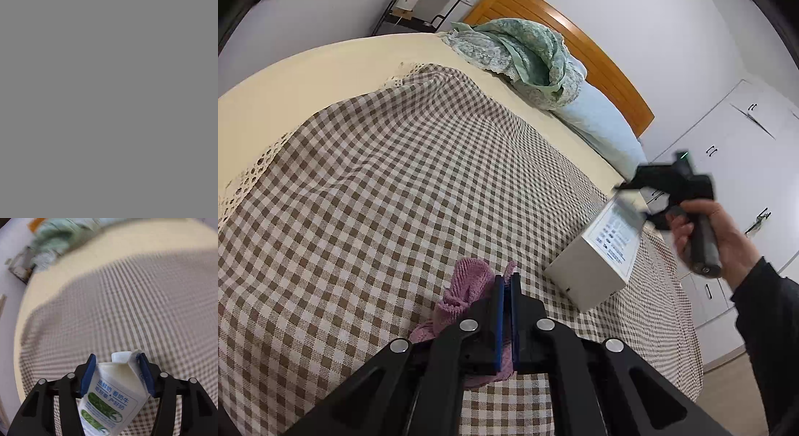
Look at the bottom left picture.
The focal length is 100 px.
does the camera sit more than 0.07 m from the spot at (116, 388)
(Y/N) -> Y
Let me check the distance from the brown-and-white checked bedspread at (151, 305) to the spot at (123, 320). -> 0.070 m
how about the brown-and-white checked bedspread at (151, 305), is it farther than 0.5 m from the camera
(Y/N) -> N
